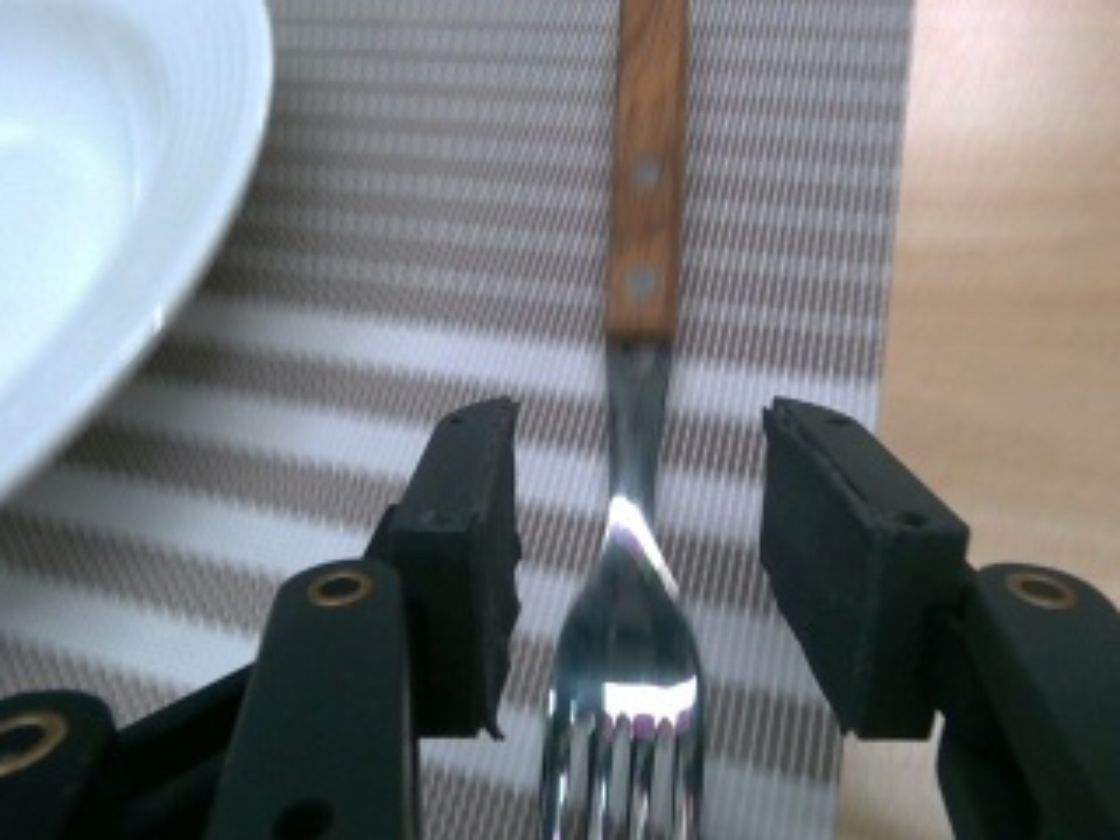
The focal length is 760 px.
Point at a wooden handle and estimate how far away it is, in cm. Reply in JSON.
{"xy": [656, 85], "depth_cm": 16.5}
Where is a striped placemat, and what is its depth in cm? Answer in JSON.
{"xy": [393, 306], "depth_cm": 16.4}
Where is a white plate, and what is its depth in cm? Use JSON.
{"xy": [50, 120], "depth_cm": 20.0}
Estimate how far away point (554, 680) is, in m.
0.105
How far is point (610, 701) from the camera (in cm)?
9.8
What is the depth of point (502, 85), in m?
0.191
